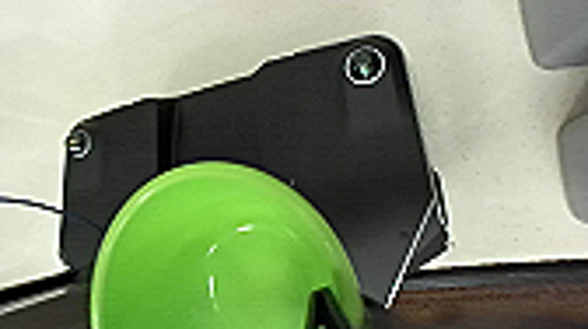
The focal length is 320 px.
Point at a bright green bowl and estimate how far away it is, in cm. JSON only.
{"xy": [222, 257], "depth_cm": 17.1}
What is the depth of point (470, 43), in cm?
66.2
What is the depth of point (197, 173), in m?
0.150
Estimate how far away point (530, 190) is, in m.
0.615
